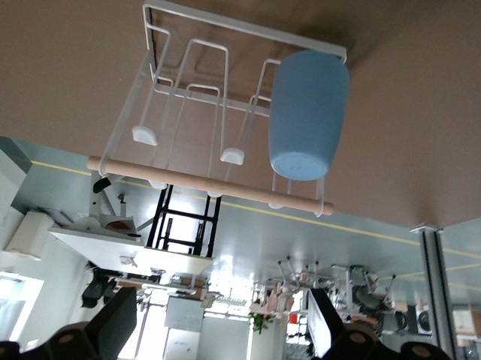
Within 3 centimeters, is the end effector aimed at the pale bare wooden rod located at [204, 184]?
no
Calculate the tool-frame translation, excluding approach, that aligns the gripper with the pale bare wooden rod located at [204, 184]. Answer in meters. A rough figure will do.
0.03 meters to the left / 0.05 meters up
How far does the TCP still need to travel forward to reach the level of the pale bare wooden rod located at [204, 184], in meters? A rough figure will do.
0.13 meters
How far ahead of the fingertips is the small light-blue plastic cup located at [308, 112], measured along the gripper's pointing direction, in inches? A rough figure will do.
4 inches
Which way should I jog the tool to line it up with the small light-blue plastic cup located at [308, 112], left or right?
right
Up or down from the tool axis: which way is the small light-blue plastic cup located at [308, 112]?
up
